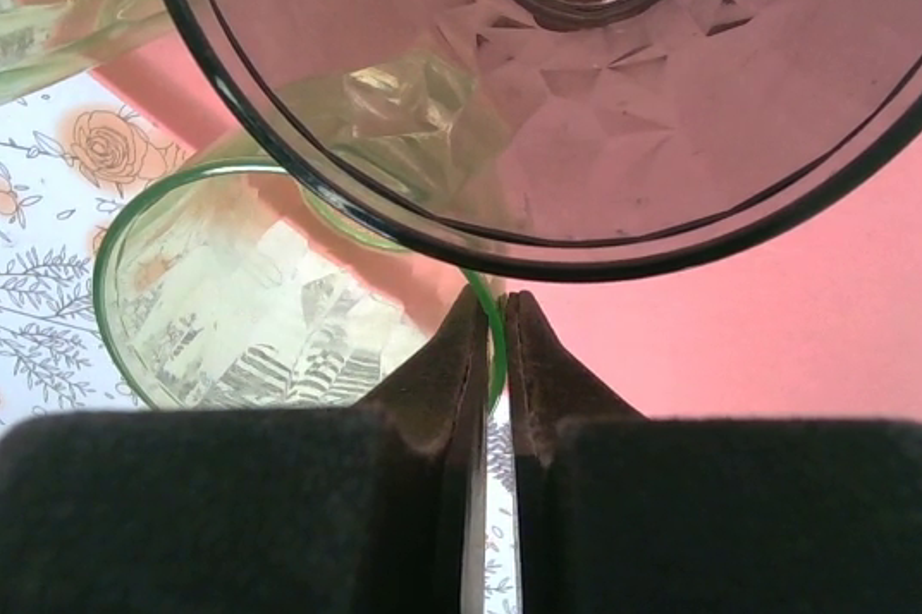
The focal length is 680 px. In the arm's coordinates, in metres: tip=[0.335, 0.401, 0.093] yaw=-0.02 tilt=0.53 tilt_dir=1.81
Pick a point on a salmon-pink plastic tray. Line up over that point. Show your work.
Salmon-pink plastic tray: pixel (909, 303)
Where the gripper would land: (538, 194)
Offset right in the picture: about 0.121 m
Offset up in the picture: about -0.032 m
Picture right, in the arm's axes = (cos(yaw), sin(yaw)) = (cos(-0.02), sin(-0.02)) = (1.000, -0.020)
Picture up, in the arm's axes = (-sin(yaw), cos(yaw)) = (0.020, 1.000)
Move = offset right * picture right + offset up * picture up = 0.121 * (1.000, -0.020) + (-0.032) * (0.020, 1.000) = (0.120, -0.034) m
Target = tip + move = (0.335, 0.401) + (0.120, -0.034) = (0.455, 0.367) m
Length of the move = sqrt(0.120^2 + (-0.034)^2) = 0.125 m
Lined up before the move (within 0.02 m)? 0.125 >= 0.02, so no
